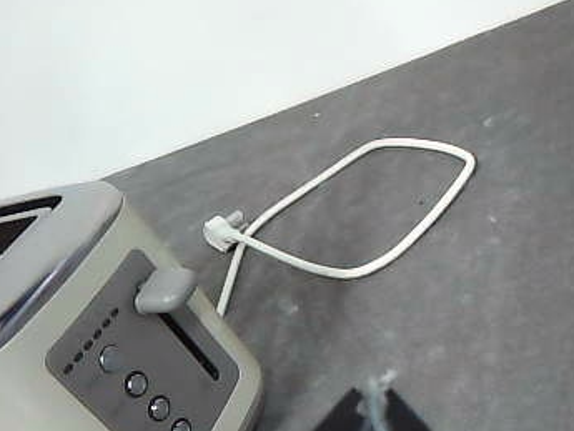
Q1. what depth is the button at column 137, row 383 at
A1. Around 0.40 m

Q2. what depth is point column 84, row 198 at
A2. Around 0.44 m

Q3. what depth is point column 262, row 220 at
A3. Around 0.70 m

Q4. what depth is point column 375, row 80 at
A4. Around 0.83 m

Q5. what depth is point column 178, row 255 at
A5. Around 0.73 m

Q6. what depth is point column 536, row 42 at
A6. Around 0.71 m

